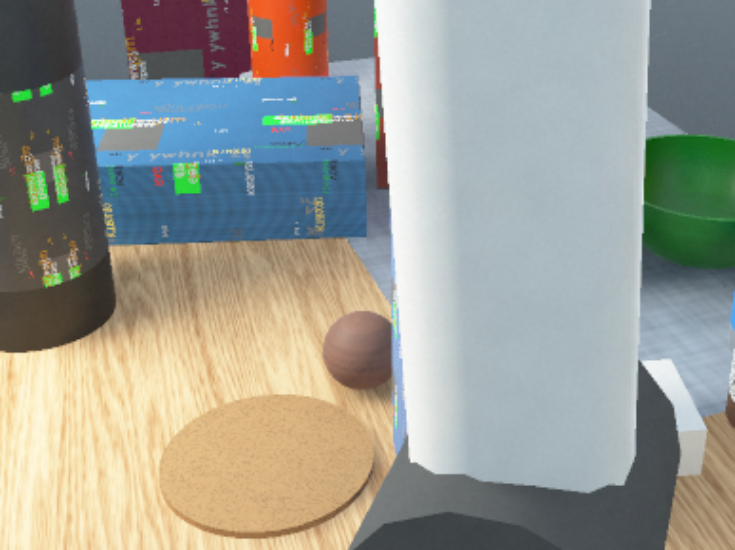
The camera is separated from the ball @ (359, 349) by 23.5 in.
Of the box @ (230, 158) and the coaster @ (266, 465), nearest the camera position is the coaster.
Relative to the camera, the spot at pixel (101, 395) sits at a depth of 24.6 in.
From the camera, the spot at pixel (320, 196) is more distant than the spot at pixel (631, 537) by 16.9 in.
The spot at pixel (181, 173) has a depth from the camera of 29.3 in.
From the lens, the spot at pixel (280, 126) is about 31.3 in away.
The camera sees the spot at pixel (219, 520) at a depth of 20.9 in.
